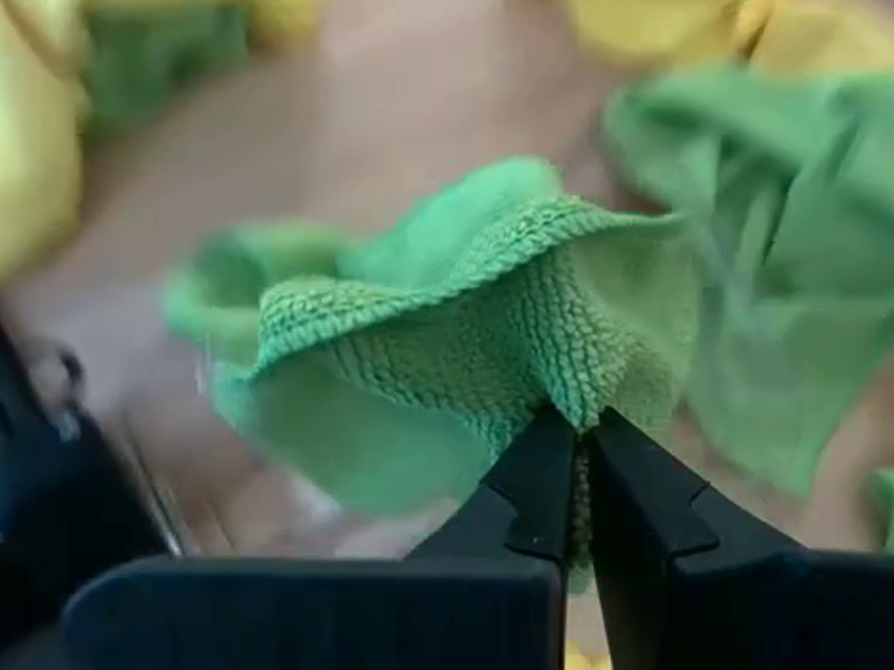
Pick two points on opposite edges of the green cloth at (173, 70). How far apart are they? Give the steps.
Actual size ≈ 7.7 cm
Edges: (83, 76), (230, 67)
Size in pixels = √((230 - 83)² + (76 - 67)²) = 147 px
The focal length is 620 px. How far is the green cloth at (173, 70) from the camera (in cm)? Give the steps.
Distance from the camera = focal length · actual size / size in pixels = 620 · 7.7 / 147 = 32.5 cm
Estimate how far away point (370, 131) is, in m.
0.359
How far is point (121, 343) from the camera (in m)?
0.329
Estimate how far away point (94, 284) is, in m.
0.328
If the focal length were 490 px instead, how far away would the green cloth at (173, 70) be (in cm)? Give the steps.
Distance from the camera = focal length · actual size / size in pixels = 490 · 7.7 / 147 = 25.7 cm
